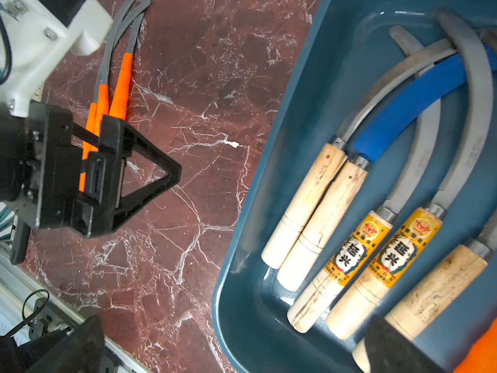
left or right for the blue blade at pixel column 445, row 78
Right, I think.
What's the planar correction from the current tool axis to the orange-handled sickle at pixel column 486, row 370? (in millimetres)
Move the gripper 192 millimetres to the right and 122 millimetres down.
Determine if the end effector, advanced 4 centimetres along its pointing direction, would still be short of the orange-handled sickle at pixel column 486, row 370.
Yes.
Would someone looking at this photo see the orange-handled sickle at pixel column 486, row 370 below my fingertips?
Yes.
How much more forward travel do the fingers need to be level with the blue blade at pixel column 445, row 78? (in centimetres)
Something like 17.2 centimetres.
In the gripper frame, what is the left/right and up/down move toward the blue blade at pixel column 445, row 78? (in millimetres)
To line the gripper up with the blue blade at pixel column 445, row 78 in its own frame, it should move 178 millimetres to the right and 60 millimetres up.
